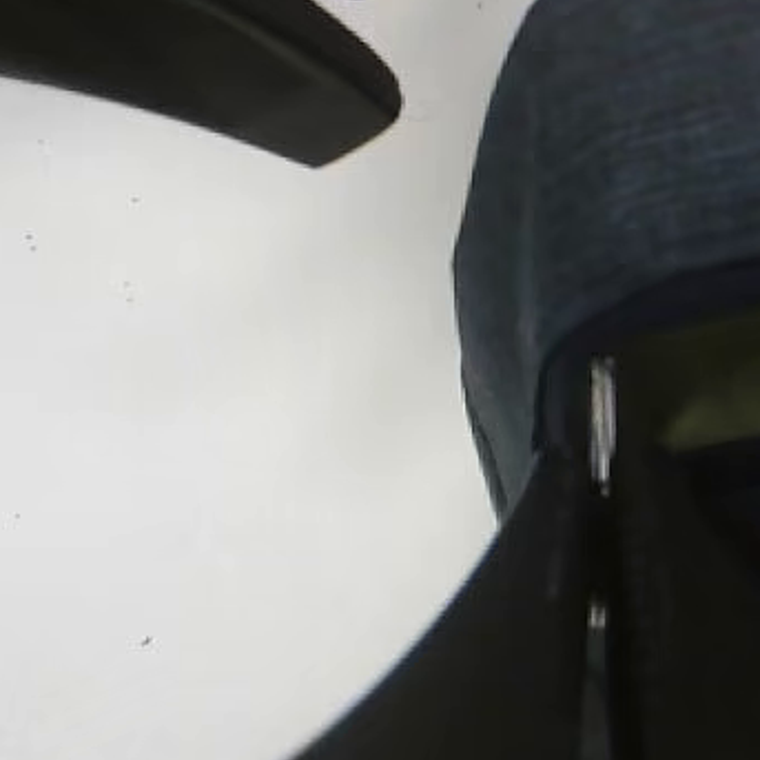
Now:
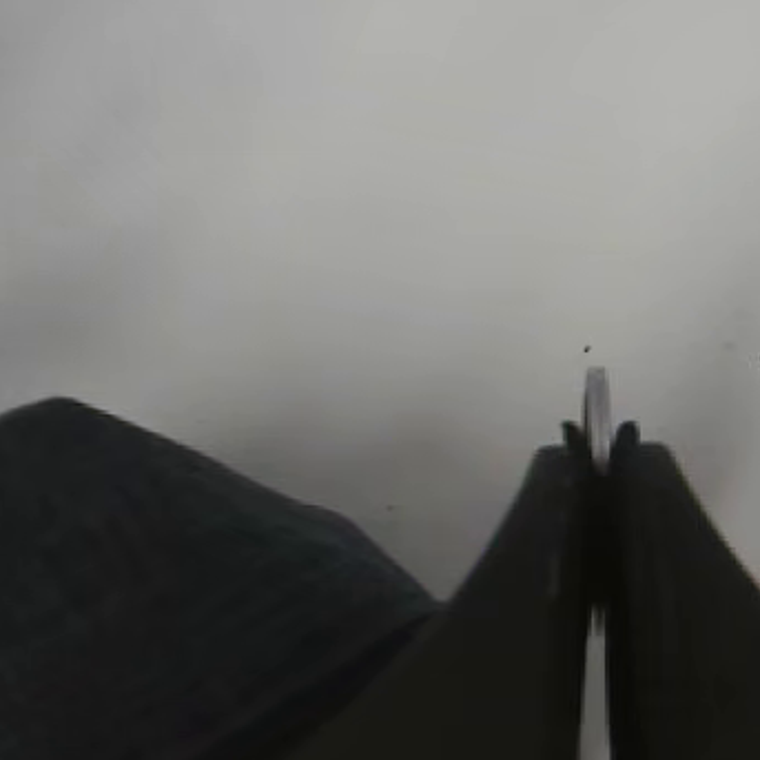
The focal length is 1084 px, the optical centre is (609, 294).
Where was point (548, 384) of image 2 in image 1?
out of view
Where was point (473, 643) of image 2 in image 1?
on the gripper
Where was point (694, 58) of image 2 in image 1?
out of view
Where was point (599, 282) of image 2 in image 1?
out of view
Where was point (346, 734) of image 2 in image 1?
on the gripper
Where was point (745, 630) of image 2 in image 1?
on the gripper
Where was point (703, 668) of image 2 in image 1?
on the gripper
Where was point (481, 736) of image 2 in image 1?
on the gripper
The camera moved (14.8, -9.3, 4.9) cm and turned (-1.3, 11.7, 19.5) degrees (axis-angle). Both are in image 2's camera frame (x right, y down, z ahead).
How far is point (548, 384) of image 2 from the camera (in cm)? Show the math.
Same point in image 1: out of view, so can't triangulate
Depth by eye: about 30.5 cm
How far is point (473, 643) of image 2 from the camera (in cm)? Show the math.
Same point in image 1: it moves with the camera, so can't triangulate
Depth by eye: about 8.0 cm
